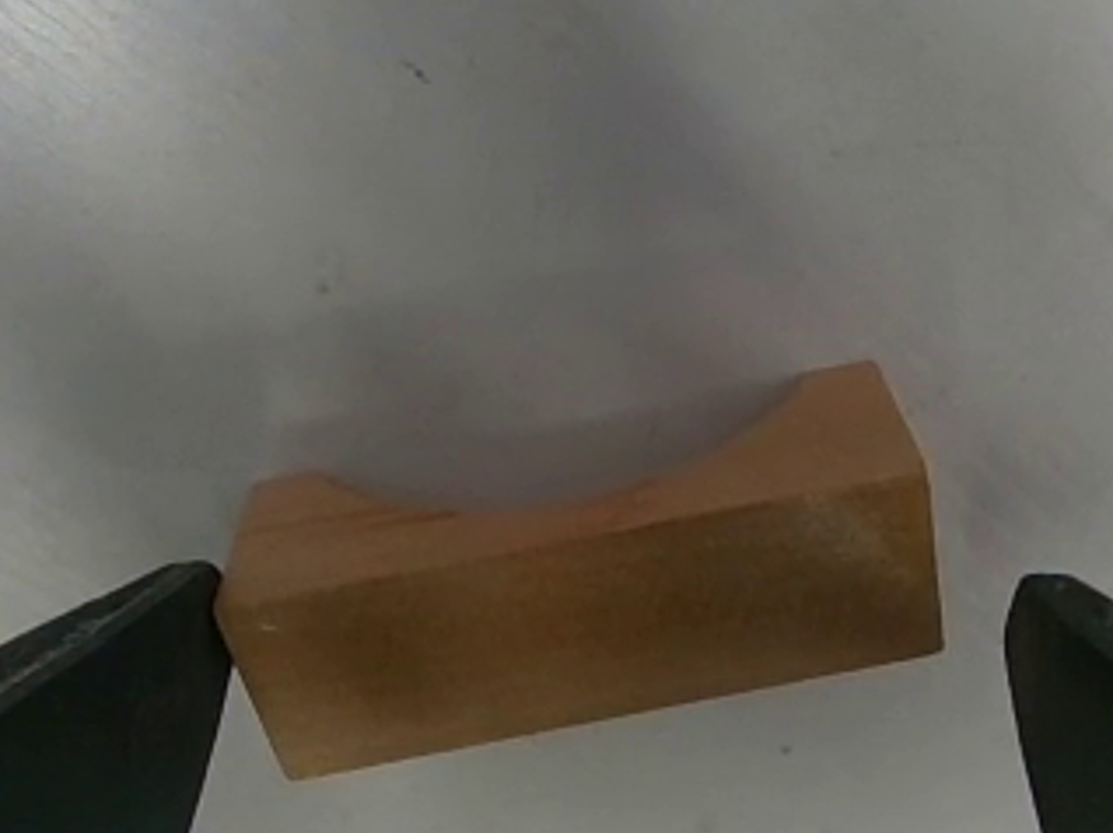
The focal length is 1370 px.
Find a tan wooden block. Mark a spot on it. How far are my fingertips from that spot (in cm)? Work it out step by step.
Where the fingertips would meet: at (618, 597), depth ≈ 14.9 cm
Tan wooden block: at (397, 631), depth ≈ 14.1 cm
Ahead = object depth − fingertip depth = 14.1 − 14.9 = -0.8 cm
Right of the fingertips ≈ -2.3 cm
Down from the fingertips ≈ 0.3 cm
Total distance = √(ahead² + right² + down²) = √((-0.8)² + (-2.3)² + 0.3²) = 2.5 cm
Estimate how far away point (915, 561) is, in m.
0.143
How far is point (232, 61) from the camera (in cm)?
13.5
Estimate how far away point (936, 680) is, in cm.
18.4
